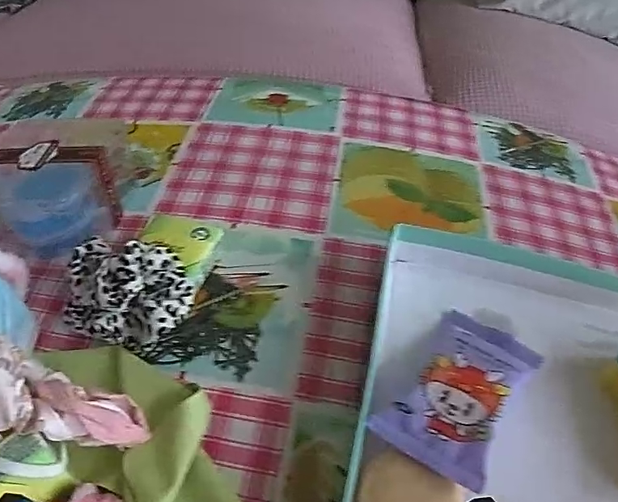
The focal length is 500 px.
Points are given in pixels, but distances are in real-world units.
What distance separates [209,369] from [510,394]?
0.161 metres

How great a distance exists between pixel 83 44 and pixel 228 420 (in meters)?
0.572

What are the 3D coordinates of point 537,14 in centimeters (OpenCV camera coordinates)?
(41.4, -44.1, 75.6)

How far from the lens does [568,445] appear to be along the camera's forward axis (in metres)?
0.234

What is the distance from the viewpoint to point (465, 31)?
0.698 metres

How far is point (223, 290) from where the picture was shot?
0.978 feet

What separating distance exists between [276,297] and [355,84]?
318 mm

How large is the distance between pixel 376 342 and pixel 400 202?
0.496 ft

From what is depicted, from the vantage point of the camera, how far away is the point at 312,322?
28.5 cm

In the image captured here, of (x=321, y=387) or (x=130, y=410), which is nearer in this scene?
(x=130, y=410)

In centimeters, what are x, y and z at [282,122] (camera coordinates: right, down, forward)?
(-2.1, -11.5, 43.3)

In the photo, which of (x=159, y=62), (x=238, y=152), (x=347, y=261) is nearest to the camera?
(x=347, y=261)

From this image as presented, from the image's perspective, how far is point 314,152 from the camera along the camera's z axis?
1.327 ft

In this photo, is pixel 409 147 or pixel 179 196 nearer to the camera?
pixel 179 196

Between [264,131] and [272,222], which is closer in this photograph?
[272,222]

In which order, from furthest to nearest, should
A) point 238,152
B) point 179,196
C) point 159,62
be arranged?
point 159,62 → point 238,152 → point 179,196

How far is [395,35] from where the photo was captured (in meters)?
0.661

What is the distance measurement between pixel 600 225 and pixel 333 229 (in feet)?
0.768

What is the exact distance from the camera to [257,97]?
1.517 feet

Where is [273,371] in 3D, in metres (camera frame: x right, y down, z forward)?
(-0.019, 0.065, 0.261)

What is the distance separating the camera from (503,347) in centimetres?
26.7

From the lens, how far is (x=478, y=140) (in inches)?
17.25

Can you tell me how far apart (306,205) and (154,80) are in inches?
9.96
